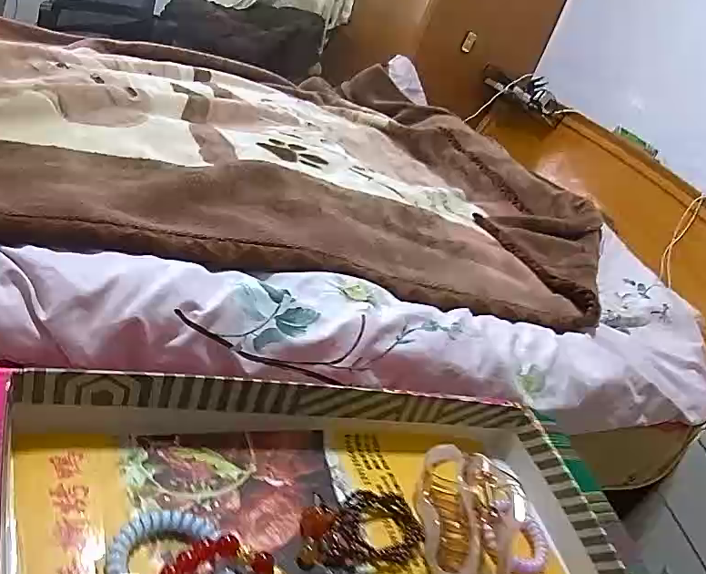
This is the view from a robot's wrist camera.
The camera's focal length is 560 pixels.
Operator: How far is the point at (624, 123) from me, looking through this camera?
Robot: About 176 cm from the camera.
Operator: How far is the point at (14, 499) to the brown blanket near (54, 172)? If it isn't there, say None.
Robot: Straight line: 48 cm.
